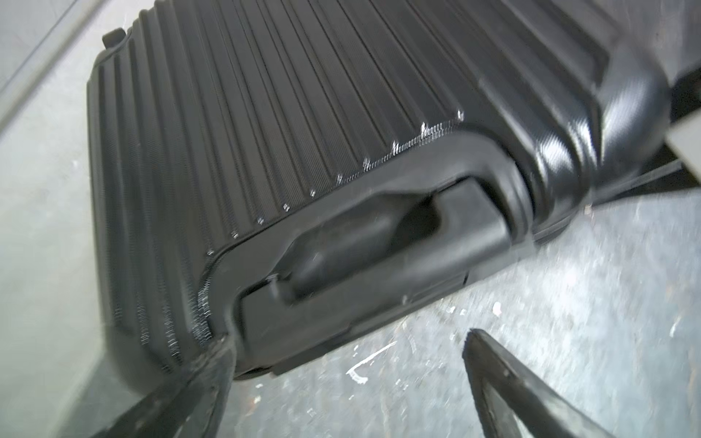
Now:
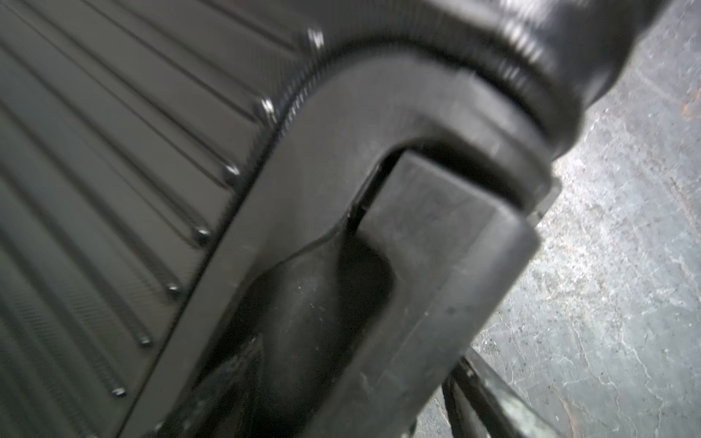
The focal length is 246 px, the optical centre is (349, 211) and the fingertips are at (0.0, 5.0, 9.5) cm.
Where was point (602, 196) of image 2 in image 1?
[579, 313]
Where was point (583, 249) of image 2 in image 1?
[546, 341]
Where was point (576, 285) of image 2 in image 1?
[528, 362]
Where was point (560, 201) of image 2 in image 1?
[545, 298]
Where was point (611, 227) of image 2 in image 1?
[575, 338]
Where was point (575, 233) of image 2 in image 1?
[546, 326]
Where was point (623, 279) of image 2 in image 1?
[565, 379]
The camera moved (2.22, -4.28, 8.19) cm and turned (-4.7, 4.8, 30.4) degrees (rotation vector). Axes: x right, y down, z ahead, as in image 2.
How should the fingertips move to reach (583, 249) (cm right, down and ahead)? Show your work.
In image 1: (546, 341)
Lens distortion: small, but non-square pixels can throw off triangulation
Estimated depth ≈ 22.0 cm
Right of the camera ≈ 21.0 cm
Down from the camera ≈ 3.2 cm
Offset = (right, down, depth) - fingertips = (21.0, 3.2, 22.0) - (0.0, 5.0, 9.5) = (21.0, -1.8, 12.5) cm
Would the fingertips close on that exact spot? no
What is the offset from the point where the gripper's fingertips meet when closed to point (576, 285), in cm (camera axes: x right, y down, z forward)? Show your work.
In image 1: (528, 362)
Lens distortion: small, but non-square pixels can throw off triangulation
Estimated depth ≈ 21.9 cm
Right of the camera ≈ 20.3 cm
Down from the camera ≈ 6.2 cm
Offset = (right, down, depth) - fingertips = (20.3, 6.2, 21.9) - (0.0, 5.0, 9.5) = (20.3, 1.2, 12.4) cm
Would the fingertips close on that exact spot? no
